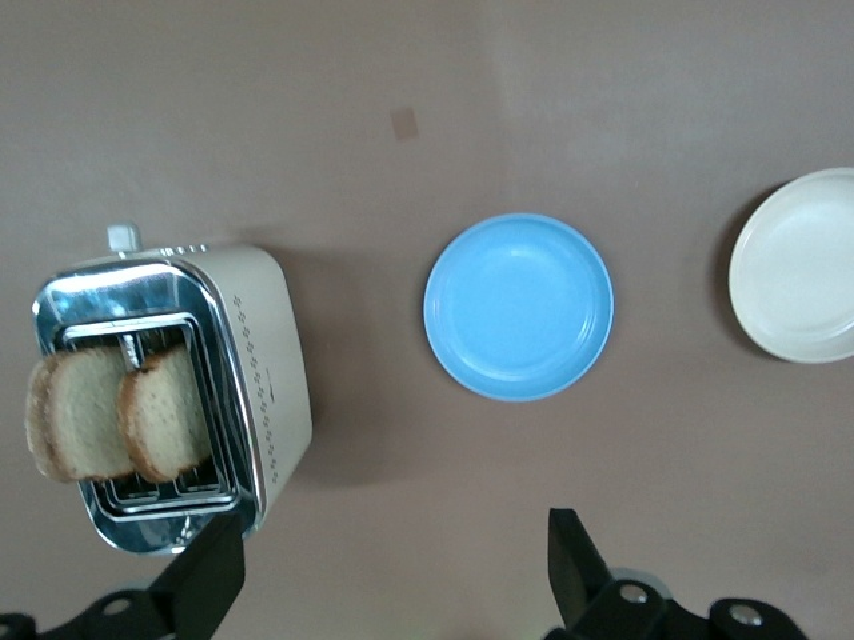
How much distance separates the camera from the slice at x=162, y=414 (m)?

Around 0.394 m.

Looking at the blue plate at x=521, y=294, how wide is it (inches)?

It's about 7.8 in across.

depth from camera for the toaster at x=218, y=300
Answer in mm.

Around 396 mm.

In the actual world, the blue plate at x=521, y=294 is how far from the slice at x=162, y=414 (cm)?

Close to 35.8 cm.

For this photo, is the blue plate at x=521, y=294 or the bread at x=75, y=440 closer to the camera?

The bread is closer to the camera.

